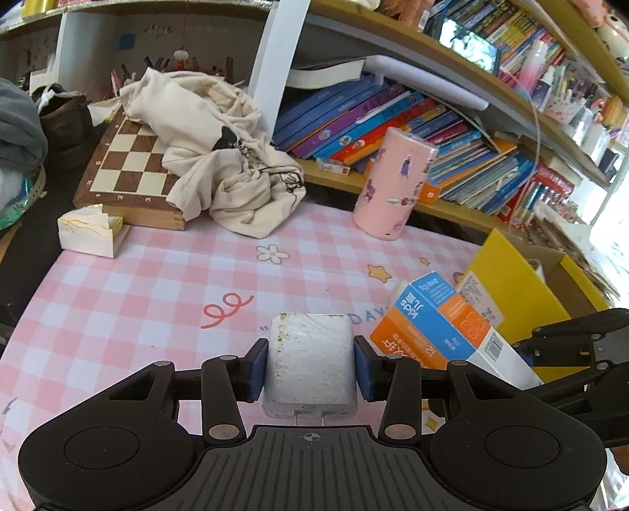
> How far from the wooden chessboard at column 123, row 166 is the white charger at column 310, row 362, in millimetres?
330 mm
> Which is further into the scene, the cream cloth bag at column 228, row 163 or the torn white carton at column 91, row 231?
The cream cloth bag
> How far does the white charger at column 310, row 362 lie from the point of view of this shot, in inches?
5.1 in
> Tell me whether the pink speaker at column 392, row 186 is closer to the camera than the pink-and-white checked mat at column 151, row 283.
No
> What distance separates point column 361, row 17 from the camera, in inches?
13.4 in
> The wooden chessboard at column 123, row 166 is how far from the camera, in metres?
0.303 m
